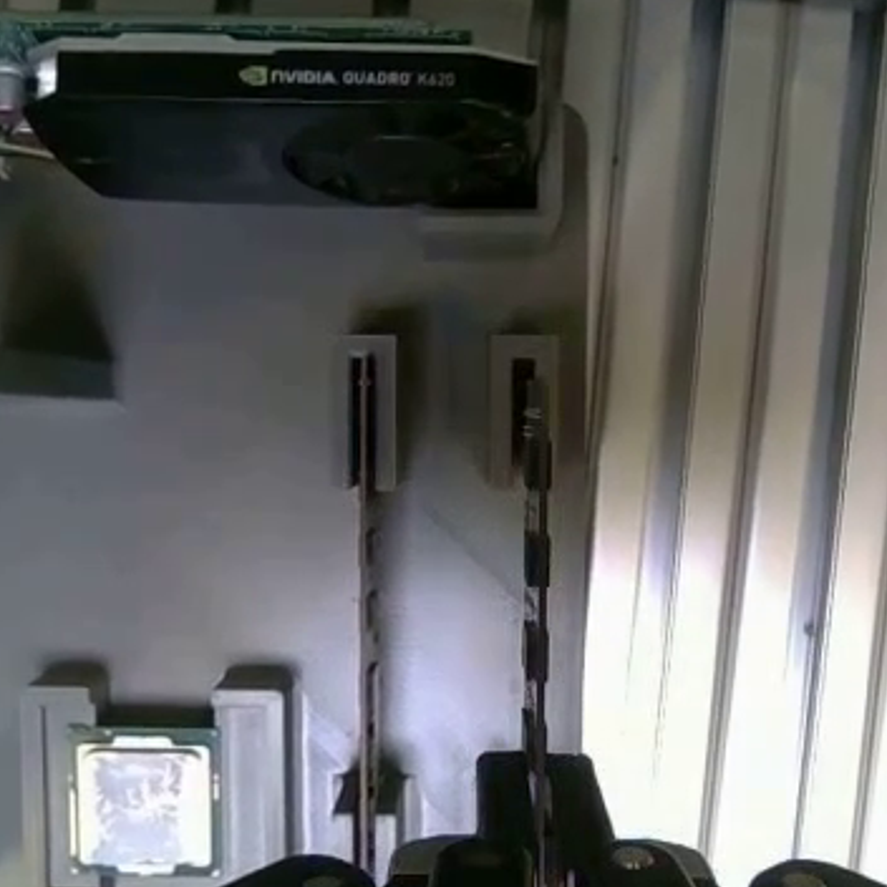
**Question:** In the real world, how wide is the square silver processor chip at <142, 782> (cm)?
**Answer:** Around 3.5 centimetres.

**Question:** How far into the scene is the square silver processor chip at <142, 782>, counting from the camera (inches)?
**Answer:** Around 9.4 inches.

